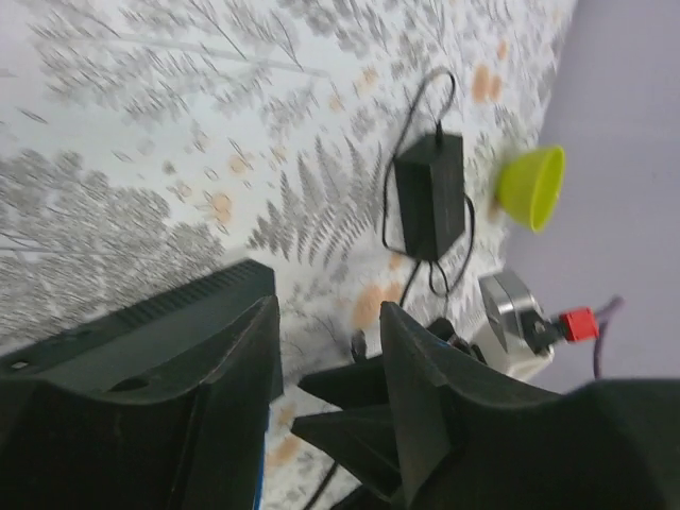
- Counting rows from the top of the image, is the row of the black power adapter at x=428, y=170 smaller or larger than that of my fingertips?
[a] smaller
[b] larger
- [a]
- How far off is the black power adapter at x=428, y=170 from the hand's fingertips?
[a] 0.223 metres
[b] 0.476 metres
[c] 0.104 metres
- [a]
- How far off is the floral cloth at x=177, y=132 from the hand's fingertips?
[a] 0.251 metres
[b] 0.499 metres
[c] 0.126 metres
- [c]
